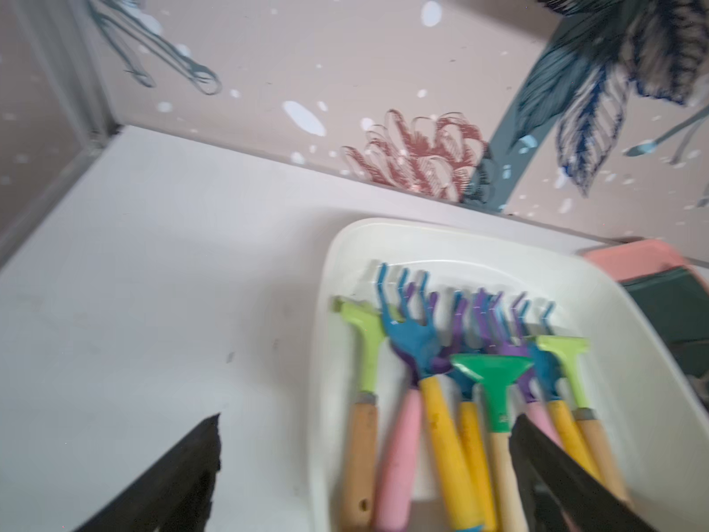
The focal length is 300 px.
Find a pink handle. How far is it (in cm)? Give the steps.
Pixel: (392, 501)
Endpoints: (383, 458), (416, 463)
Size in pixels = √((416 − 383)² + (463 − 458)²) = 33 px
Actual size ≈ 2.6 cm
Distance from the camera = focal length × actual size / size in pixels = 300 × 2.6 / 33 = 23.6 cm
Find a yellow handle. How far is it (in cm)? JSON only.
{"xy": [455, 479], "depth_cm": 22.7}
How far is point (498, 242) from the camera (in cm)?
33.8
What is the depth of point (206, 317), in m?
0.28
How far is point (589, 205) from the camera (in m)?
0.55
